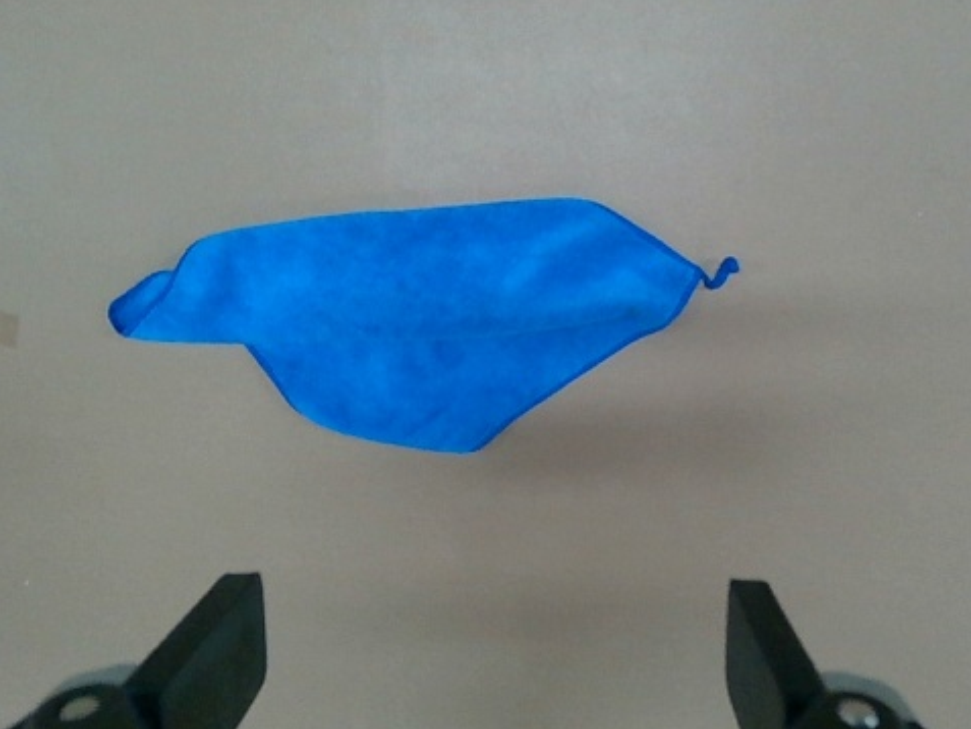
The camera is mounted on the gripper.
### What lateral offset do the fingertips have to make up to be aligned with the plush bright blue cloth at x=408, y=326, in cm?
left by 8.6

### how much up/down does the arm need to go, in the gripper's own frame, to face the plush bright blue cloth at x=408, y=326 straight on
(Unit: cm)
up by 0.4

### How far back from the lens is the plush bright blue cloth at x=408, y=326, in cm? Digits only.
53.9

